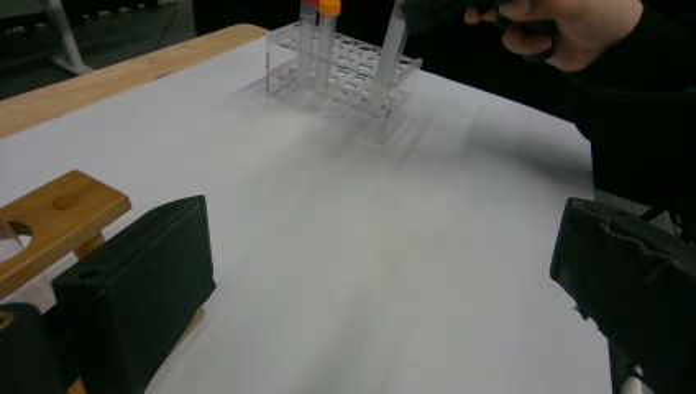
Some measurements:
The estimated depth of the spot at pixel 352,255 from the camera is 0.273 m.
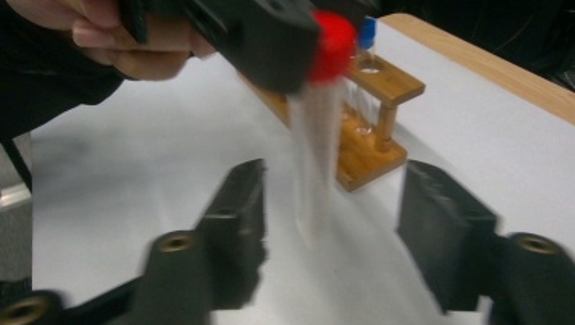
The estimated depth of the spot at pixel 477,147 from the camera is 0.319 m.
